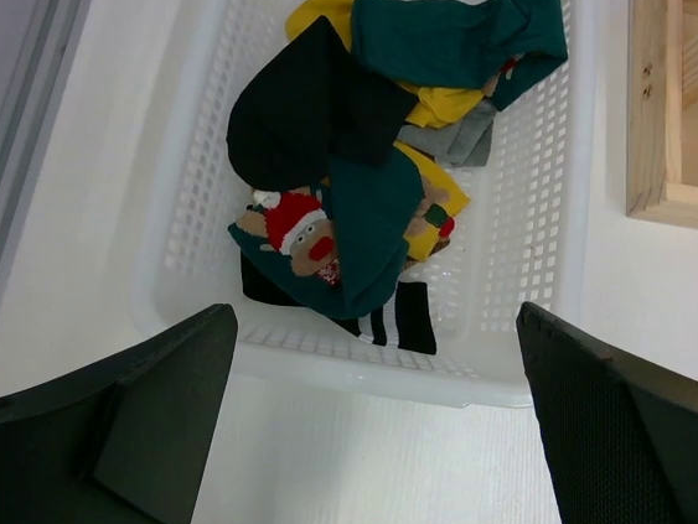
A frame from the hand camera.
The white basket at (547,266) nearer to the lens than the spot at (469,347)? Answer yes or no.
yes
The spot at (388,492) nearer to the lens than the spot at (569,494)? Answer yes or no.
no
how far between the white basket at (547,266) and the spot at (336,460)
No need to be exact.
8 inches
